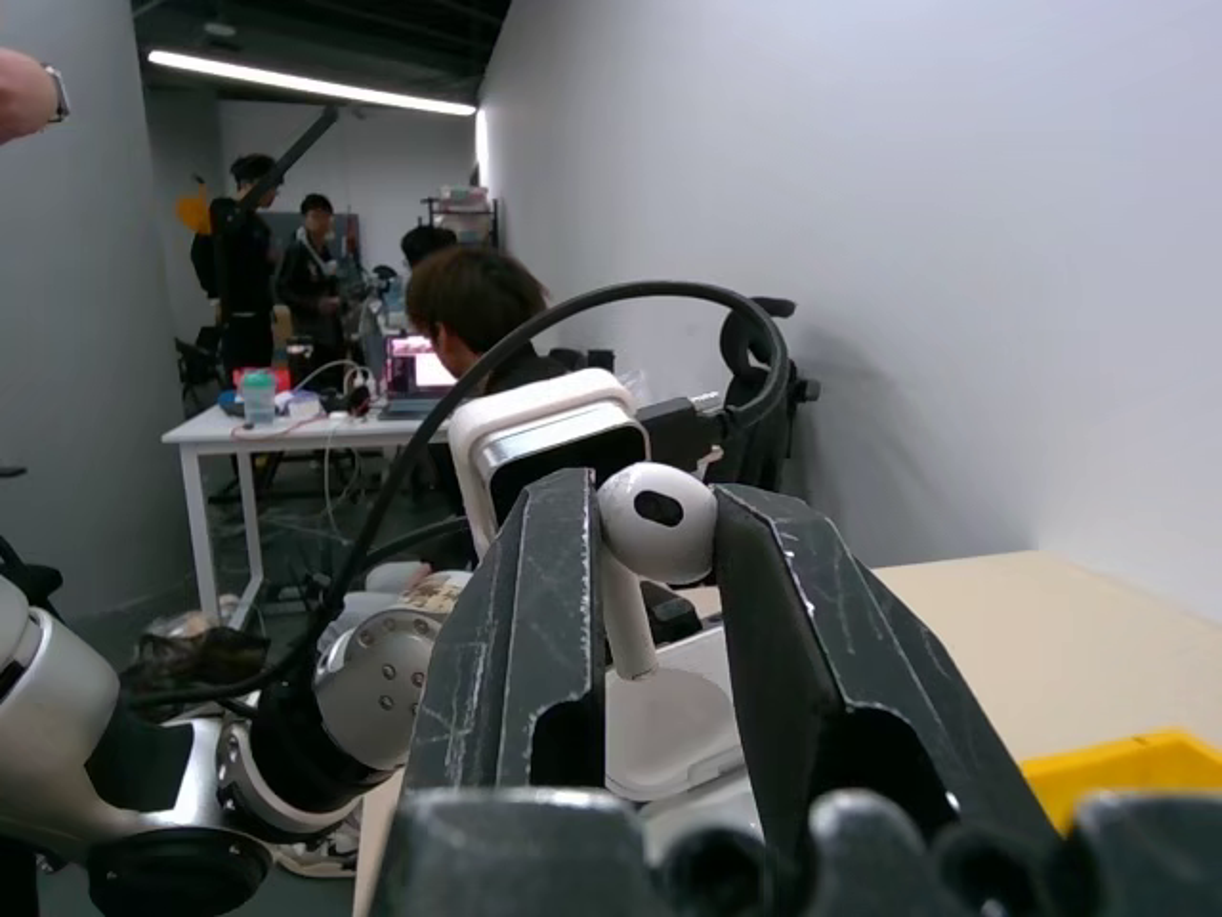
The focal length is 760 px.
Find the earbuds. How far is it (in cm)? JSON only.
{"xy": [650, 537], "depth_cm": 9.7}
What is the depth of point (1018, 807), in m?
0.056
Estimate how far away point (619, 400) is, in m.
0.182
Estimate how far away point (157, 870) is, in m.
0.284
